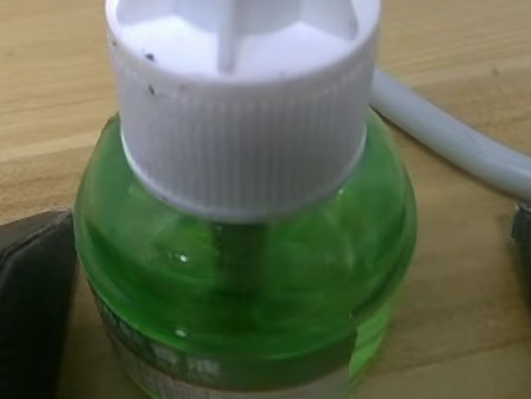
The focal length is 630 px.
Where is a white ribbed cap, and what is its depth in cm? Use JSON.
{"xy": [224, 118], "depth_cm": 5.7}
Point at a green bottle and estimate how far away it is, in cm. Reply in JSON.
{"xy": [244, 221], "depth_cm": 6.3}
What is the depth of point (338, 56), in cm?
5.5
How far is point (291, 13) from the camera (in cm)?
5.6
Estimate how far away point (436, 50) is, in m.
0.15
